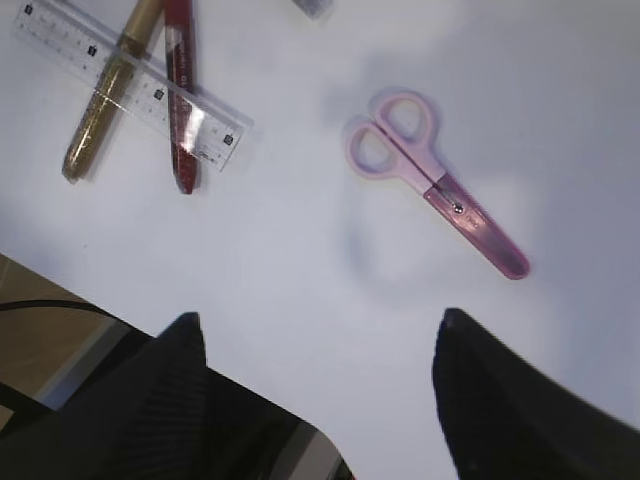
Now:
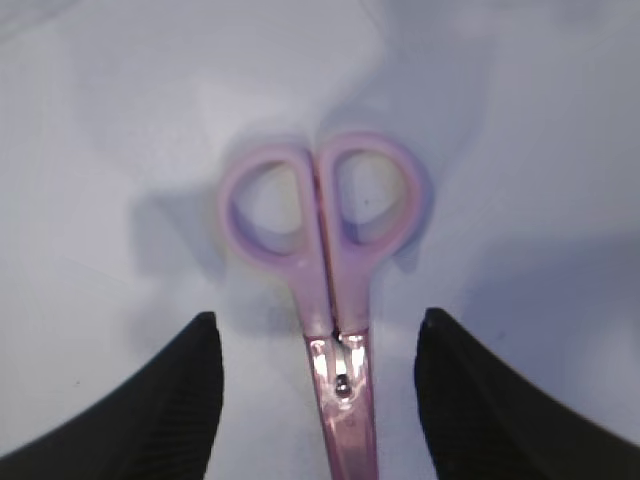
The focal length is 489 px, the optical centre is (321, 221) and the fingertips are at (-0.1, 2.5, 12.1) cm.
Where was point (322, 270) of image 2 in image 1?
[409, 157]
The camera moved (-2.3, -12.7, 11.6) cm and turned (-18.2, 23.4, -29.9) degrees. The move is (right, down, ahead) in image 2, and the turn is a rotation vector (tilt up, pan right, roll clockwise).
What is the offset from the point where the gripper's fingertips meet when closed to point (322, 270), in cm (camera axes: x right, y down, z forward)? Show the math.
In image 1: (409, 157)
Lens distortion: small
Without the rotation = (409, 157) rotated by (18.2, -23.4, 29.9) degrees = (278, -3)
Parallax in y = -3 − 270 = -273 px
Pixels from centre = -3 − 221 = -224 px
Depth = (focal length × move down − pixels from centre × move ahead) ÷ parallax = (489 × (-12.7) − (-224) × 11.6) ÷ (-273) = (-6210.3 − (-2598.4)) ÷ (-273) = -3611.9 ÷ (-273) = 13.2 cm
Right of the camera = (x − centre x) × depth ÷ focal length = (322 − 321) × 13.2 ÷ 489 = 0.0 cm
Down from the camera = (y − centre y) × depth ÷ focal length = (270 − 221) × 13.2 ÷ 489 = 1.3 cm
From the fingertips = (right, down, depth) − fingertips = (0.0, 1.3, 13.2) − (-0.1, 2.5, 12.1) = (0.1, -1.2, 1.1) cm
Between the fingers? maybe
